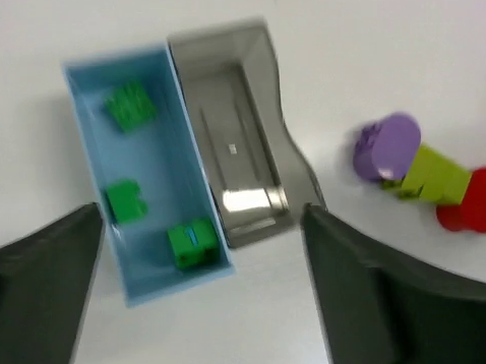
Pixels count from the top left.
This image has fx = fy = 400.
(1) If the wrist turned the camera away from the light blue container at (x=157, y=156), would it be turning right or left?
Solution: Right
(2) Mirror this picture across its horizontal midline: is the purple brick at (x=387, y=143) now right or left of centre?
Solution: Right
